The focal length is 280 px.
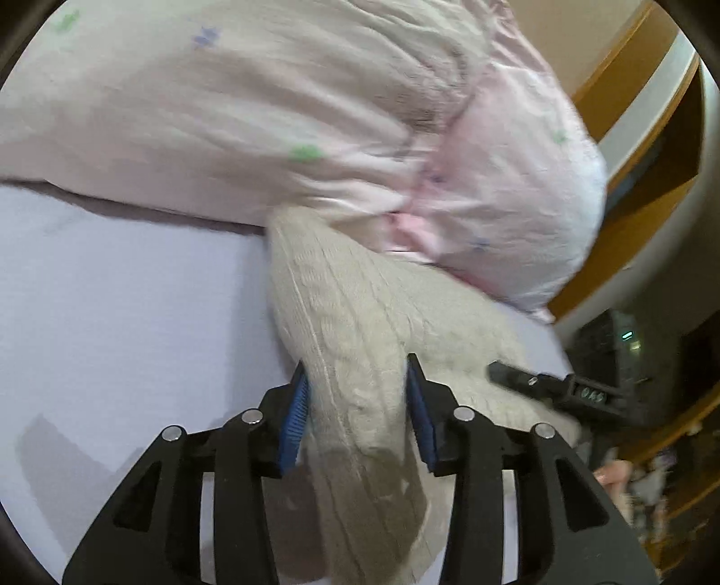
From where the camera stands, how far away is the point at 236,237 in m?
0.192

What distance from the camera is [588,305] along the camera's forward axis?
141.8cm

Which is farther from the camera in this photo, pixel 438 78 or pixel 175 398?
pixel 438 78

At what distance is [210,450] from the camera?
0.064 meters

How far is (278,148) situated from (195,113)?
0.200ft

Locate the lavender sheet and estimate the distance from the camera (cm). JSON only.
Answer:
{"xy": [135, 306], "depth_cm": 12.2}

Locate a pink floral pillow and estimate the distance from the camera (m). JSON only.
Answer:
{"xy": [315, 112], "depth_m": 0.152}

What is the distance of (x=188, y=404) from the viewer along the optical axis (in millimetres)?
116

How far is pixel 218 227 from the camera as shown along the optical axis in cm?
18.7

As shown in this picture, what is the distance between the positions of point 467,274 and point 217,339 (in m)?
0.298

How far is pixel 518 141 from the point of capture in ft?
0.743

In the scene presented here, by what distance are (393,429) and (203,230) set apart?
18.0 centimetres

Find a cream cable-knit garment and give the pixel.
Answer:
[360, 323]

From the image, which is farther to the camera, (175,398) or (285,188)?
(285,188)

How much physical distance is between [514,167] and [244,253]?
27.3 cm

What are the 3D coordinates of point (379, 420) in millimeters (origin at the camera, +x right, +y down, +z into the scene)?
(7, 48, 96)

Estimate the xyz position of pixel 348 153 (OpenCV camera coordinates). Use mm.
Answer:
(-8, -103, 186)

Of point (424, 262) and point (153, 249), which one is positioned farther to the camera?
point (424, 262)

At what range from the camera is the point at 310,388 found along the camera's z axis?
105mm

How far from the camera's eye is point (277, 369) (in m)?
0.159

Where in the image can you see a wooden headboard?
(630, 90)
